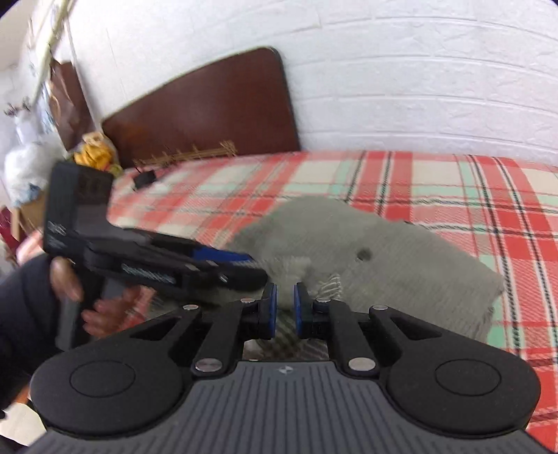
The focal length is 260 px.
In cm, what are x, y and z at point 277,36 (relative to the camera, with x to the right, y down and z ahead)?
(-1.7, -37.3, 41.6)

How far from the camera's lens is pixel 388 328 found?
2.89 inches

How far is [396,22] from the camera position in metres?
0.316

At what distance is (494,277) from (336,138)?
41.6 cm

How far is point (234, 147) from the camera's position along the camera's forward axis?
2.003 feet

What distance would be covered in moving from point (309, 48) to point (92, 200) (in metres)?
0.443

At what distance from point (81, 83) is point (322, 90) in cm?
102.7

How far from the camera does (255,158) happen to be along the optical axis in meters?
0.562

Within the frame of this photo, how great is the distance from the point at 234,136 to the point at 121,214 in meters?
0.329

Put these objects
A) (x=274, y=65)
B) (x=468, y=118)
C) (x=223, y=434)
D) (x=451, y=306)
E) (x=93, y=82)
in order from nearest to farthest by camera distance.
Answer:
(x=223, y=434)
(x=451, y=306)
(x=468, y=118)
(x=274, y=65)
(x=93, y=82)

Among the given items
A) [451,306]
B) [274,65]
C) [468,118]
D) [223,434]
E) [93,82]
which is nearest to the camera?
[223,434]

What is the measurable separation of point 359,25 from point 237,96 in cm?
30.1

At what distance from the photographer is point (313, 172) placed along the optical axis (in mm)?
441

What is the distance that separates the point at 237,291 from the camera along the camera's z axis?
19.7cm

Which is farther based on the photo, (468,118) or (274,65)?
(274,65)

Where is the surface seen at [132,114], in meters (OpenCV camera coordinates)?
(-0.504, -0.368, 0.697)

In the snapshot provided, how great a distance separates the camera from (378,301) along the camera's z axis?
165mm

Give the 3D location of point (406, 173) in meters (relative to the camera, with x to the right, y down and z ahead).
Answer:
(0.182, -0.081, 0.365)

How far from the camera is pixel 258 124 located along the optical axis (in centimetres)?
54.2

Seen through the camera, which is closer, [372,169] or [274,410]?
[274,410]

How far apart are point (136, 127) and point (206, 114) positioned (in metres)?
0.337

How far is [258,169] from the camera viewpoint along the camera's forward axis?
0.508m

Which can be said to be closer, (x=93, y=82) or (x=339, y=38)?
(x=339, y=38)
